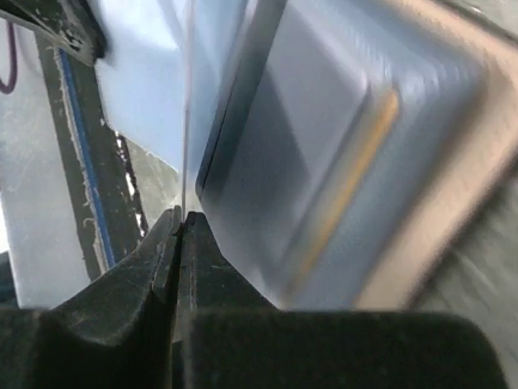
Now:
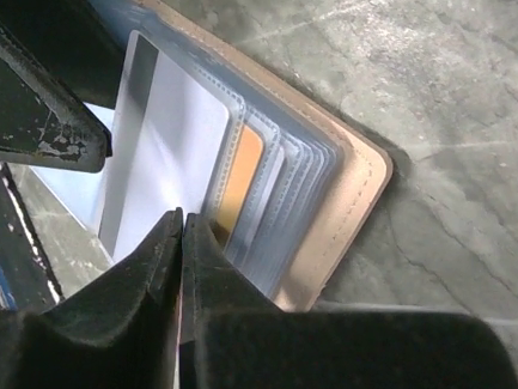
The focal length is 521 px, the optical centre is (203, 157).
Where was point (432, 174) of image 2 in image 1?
[513, 6]
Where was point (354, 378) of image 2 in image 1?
on the gripper
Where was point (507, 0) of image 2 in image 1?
out of view
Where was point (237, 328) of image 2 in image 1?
on the gripper
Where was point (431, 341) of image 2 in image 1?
on the gripper
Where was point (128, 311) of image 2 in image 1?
on the gripper
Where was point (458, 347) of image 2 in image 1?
on the gripper
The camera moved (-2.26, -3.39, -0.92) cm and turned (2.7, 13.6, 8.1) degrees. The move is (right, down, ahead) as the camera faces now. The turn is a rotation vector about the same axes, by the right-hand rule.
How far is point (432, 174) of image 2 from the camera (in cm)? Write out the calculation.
In image 1: (513, 6)
Lens distortion: small
With the camera's turn undone = (513, 6) rotated by (-2.7, -13.6, -8.1) degrees = (342, 16)
Shift in y = 16 - 174 = -158 px
Pixels from centre = 16 - 157 = -141 px
Depth = (focal length · move down - pixels from centre · move ahead) / shift = (521 · (-3.39) - (-141) · (-0.92)) / (-158) = (-1766.19 - 129.72) / (-158) = -1895.91 / (-158) = 12.0 cm
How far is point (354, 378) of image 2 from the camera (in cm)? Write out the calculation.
In image 1: it moves with the camera, so can't triangulate
Depth by eye ≈ 3.0 cm
